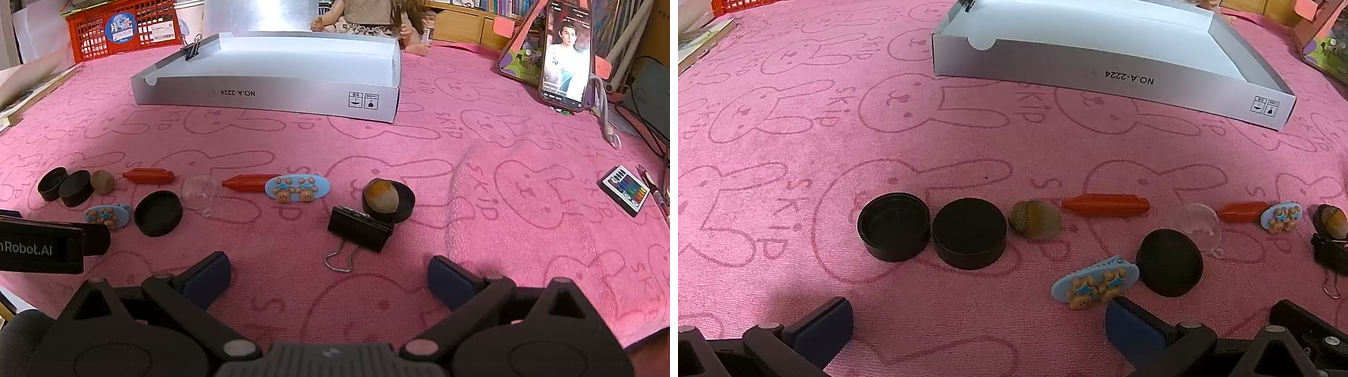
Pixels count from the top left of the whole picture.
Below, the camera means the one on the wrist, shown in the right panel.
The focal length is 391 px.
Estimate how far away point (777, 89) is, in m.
0.290
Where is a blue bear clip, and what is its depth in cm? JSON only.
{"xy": [1096, 283], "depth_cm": 15.3}
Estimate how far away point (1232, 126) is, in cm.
25.4
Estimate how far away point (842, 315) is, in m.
0.133
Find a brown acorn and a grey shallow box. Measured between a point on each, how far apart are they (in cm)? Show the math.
Brown acorn: pixel (1035, 220), depth ≈ 17.5 cm
Grey shallow box: pixel (1099, 60), depth ≈ 25.5 cm
Offset in the image plane ≈ 12.6 cm
Depth offset = 25.5 − 17.5 = 8.0 cm
Total distance = √(offset in the image plane² + depth offset²) = √(12.6² + 8.0²) = 14.9 cm
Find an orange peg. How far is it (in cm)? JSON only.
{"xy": [1105, 206], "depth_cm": 18.7}
